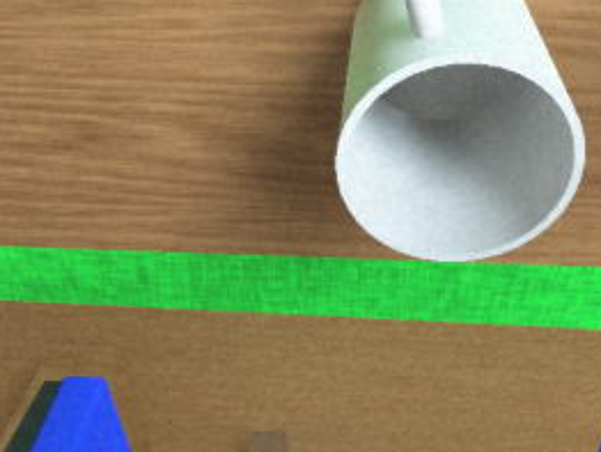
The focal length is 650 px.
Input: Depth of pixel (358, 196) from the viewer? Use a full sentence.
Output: The estimated depth of pixel (358, 196) from the camera is 22.6 cm.
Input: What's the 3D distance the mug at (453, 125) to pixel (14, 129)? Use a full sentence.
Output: Pixel (14, 129) lies at a distance from the mug at (453, 125) of about 21.9 cm.
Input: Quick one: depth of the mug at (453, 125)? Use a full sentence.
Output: Relative to the camera, the mug at (453, 125) sits at a depth of 29.9 cm.
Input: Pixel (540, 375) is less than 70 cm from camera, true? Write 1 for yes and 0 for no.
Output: 0
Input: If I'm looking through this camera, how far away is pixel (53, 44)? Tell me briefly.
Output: The range from the camera to pixel (53, 44) is 31.2 cm.
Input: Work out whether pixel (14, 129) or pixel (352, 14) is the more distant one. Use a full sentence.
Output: Between pixel (14, 129) and pixel (352, 14), the object deeper in the scene is pixel (14, 129).
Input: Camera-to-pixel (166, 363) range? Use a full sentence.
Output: The distance from the camera to pixel (166, 363) comes out to 172.9 cm.
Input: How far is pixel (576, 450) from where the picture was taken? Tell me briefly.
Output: Pixel (576, 450) sits 178.4 cm from the camera.
